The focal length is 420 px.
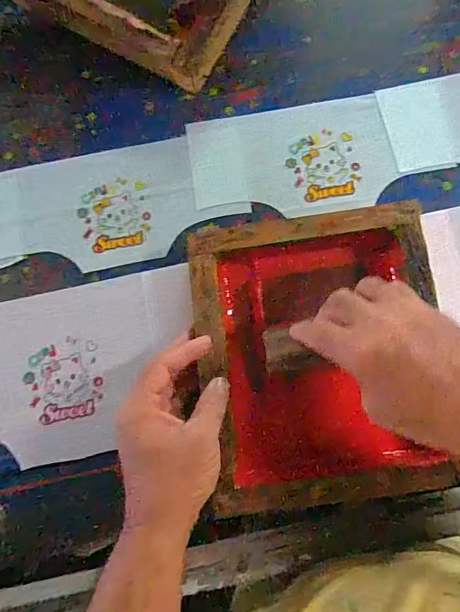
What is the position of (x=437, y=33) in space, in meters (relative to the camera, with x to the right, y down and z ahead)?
(0.250, -0.329, 0.466)

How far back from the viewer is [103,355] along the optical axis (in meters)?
0.461

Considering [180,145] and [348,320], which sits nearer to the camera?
[348,320]

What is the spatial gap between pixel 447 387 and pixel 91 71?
1.745 feet

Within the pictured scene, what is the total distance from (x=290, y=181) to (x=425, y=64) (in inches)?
8.53

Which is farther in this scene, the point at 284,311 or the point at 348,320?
the point at 284,311

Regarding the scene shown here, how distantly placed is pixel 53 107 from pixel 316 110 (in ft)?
1.046

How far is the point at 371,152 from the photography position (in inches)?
17.76

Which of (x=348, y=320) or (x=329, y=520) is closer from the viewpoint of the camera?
(x=348, y=320)

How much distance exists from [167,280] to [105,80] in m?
0.272

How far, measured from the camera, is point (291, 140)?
0.462 m

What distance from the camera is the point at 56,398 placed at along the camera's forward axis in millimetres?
461

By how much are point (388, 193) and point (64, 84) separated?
416 mm

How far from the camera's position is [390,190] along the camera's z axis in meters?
0.444

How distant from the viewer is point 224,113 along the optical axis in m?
0.478

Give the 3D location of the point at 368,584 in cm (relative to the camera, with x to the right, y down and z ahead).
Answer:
(10.9, 21.4, 33.6)

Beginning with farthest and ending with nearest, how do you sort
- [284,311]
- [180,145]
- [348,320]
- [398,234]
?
1. [180,145]
2. [284,311]
3. [398,234]
4. [348,320]

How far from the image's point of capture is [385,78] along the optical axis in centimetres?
46.4

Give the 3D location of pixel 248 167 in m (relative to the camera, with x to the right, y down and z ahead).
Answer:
(0.022, -0.156, 0.465)

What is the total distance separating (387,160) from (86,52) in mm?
394

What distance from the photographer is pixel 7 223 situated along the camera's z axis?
49.5 centimetres

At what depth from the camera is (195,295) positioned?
40.9 centimetres

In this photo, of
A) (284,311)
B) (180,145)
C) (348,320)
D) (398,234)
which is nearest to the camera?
(348,320)
